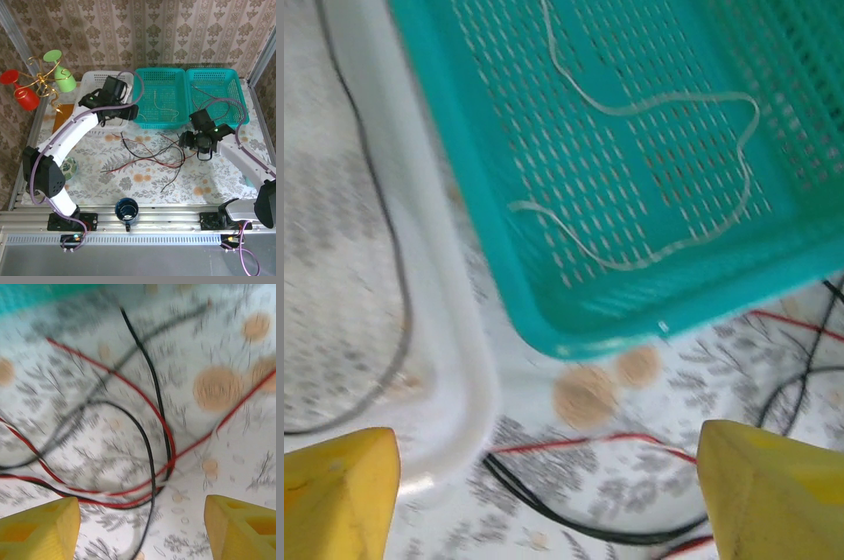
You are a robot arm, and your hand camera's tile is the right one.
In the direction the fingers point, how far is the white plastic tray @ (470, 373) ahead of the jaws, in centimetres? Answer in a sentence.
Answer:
The white plastic tray @ (470, 373) lies ahead of the gripper tips, along the gripper axis, by 9.0 centimetres.
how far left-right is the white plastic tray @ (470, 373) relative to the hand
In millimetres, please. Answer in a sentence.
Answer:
Measured left/right from the fingertips, the white plastic tray @ (470, 373) sits 31 millimetres to the left.
